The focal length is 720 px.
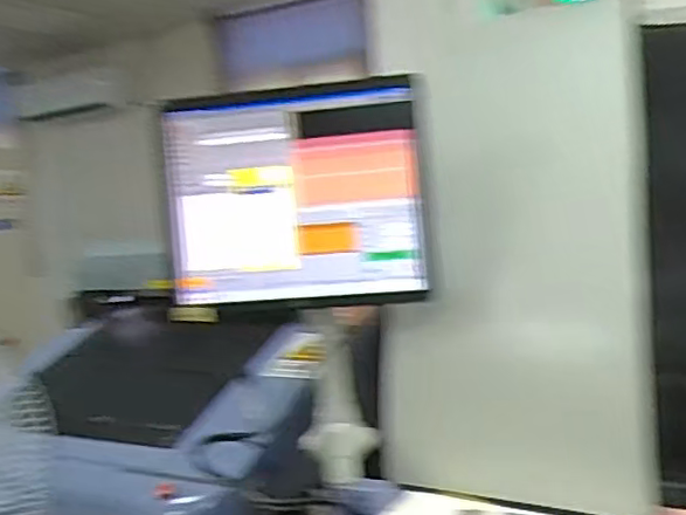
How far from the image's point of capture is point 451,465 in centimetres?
101.2

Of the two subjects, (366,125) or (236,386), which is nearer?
(366,125)

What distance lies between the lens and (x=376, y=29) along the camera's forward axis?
6.957ft

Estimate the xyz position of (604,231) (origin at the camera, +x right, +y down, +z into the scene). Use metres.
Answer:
(0.351, -0.035, 0.952)

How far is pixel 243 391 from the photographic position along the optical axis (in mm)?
1826

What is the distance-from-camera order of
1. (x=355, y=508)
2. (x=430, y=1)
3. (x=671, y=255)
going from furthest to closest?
(x=430, y=1), (x=671, y=255), (x=355, y=508)

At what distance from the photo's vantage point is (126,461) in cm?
152.4

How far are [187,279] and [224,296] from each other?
0.192ft

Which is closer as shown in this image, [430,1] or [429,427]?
[429,427]

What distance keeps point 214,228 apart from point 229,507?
2.790 ft

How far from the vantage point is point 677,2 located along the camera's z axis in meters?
1.139

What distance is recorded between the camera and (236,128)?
1004 millimetres

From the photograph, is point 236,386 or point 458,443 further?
point 236,386

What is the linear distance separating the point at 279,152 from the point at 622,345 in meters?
0.527

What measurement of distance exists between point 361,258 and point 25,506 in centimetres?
60.5

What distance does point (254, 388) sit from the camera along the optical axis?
184.8 cm

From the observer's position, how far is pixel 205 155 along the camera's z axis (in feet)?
3.355

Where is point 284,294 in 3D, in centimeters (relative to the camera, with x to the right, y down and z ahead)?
(-8.2, 5.2, 101.0)

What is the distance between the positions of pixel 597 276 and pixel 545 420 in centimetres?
20.8

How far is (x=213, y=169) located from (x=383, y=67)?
1210 mm

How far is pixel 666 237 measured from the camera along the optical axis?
1.511 metres

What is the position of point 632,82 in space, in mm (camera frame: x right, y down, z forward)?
(428, -258, 1045)

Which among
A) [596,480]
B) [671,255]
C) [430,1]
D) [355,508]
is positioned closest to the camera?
[596,480]
